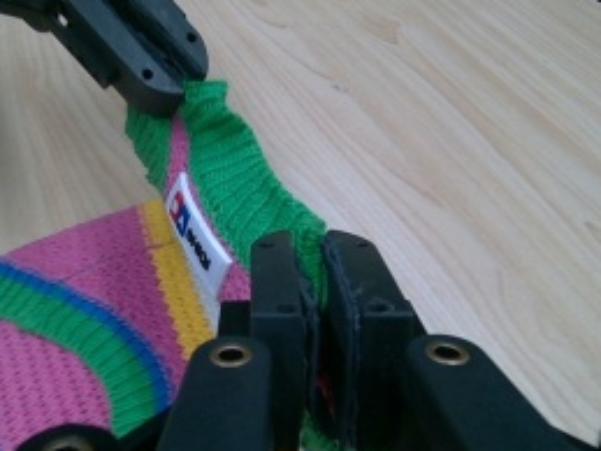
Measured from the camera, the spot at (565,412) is 19.9cm away.
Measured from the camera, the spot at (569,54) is 35.7cm away.
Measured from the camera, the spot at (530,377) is 20.7cm away.
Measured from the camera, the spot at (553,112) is 31.7cm away.
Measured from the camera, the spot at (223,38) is 34.1cm away.
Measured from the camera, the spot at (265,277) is 8.6cm away.
